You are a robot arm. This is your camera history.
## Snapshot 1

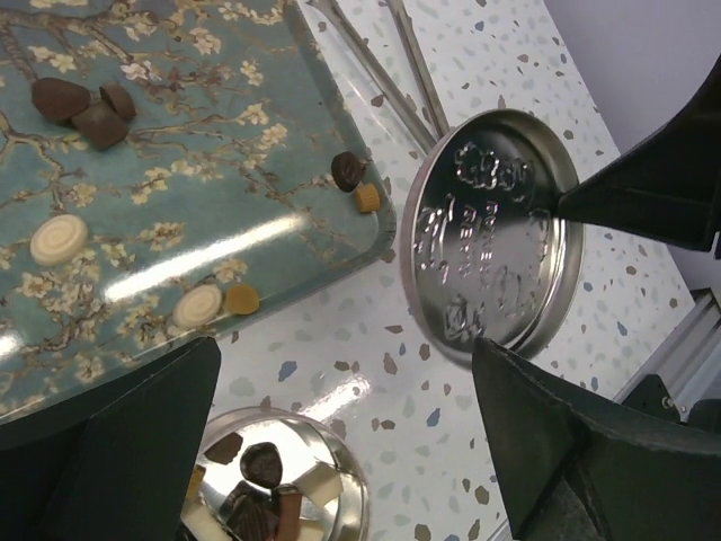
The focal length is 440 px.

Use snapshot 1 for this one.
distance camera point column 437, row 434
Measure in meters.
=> 0.401
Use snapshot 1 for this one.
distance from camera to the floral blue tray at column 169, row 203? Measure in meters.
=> 0.331
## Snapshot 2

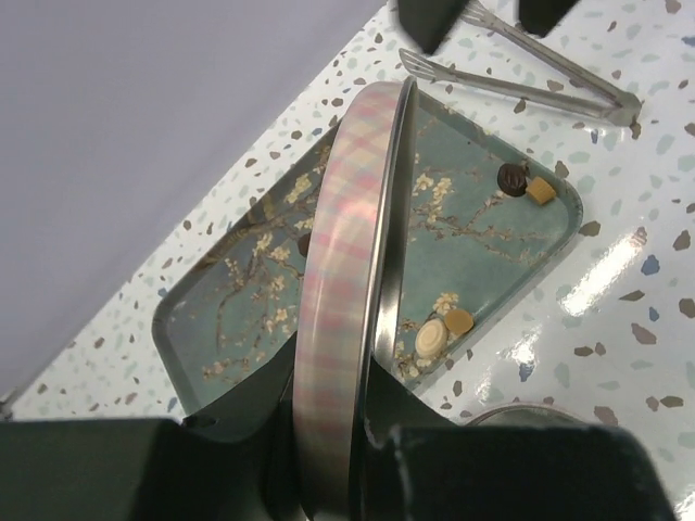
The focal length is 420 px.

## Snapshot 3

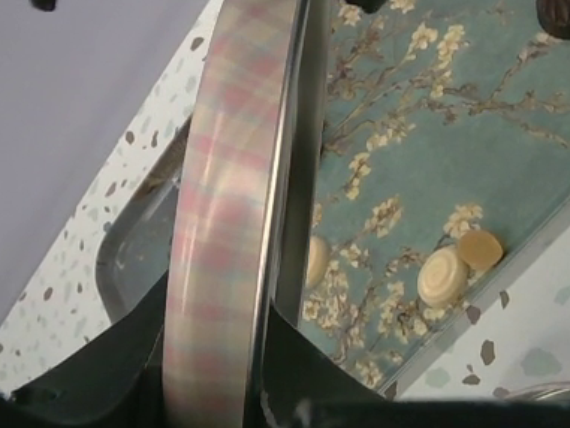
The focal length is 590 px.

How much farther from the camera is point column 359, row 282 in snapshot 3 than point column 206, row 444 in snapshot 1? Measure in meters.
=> 0.142
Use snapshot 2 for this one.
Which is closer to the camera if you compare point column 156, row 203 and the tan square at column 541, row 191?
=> tan square at column 541, row 191
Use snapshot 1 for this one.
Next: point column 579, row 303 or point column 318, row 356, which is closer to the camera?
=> point column 318, row 356
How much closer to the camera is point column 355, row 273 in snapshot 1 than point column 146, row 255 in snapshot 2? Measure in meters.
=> 0.224
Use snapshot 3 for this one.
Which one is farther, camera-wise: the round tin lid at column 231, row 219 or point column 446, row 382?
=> point column 446, row 382
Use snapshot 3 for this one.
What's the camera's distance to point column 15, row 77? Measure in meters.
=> 0.572
